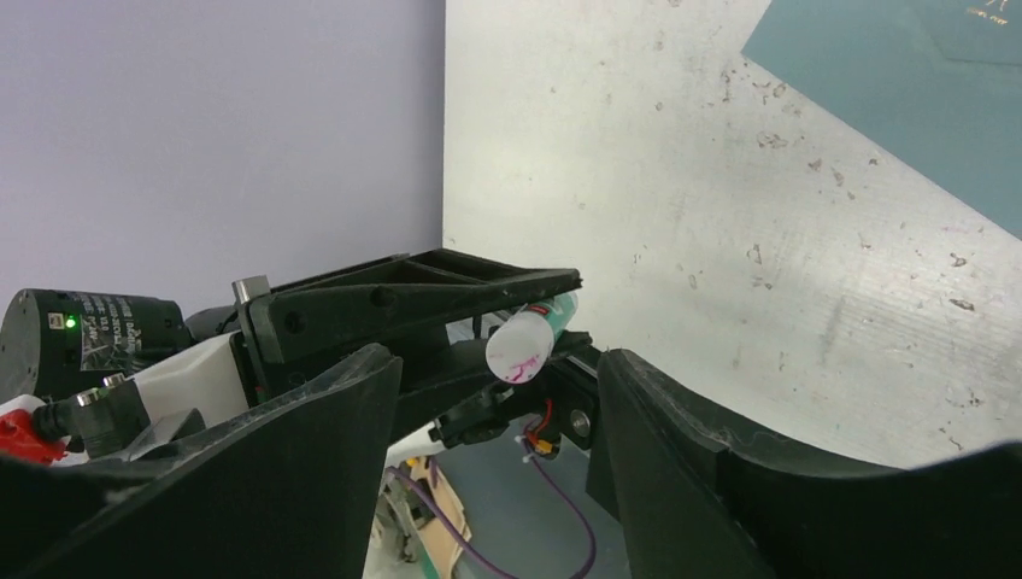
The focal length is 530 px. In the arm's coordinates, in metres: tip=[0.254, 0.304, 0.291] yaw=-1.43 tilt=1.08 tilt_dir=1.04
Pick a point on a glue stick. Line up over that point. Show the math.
Glue stick: at (520, 346)
Going straight down, the gripper lands at: (898, 242)
Offset right in the image ≈ -0.017 m
Offset up in the image ≈ -0.009 m
Image right, in the arm's axes = (cos(yaw), sin(yaw)) = (cos(-1.43), sin(-1.43)) = (0.140, -0.990)
Image up, in the arm's axes = (-sin(yaw), cos(yaw)) = (0.990, 0.140)
Move = offset right * image right + offset up * image up = -0.017 * (0.140, -0.990) + (-0.009) * (0.990, 0.140) = (-0.011, 0.016) m
Target = tip + move = (0.254, 0.304) + (-0.011, 0.016) = (0.243, 0.320) m
Length of the move = sqrt((-0.011)^2 + 0.016^2) = 0.019 m
Lined up already (within 0.02 m)? 0.019 < 0.02, so yes
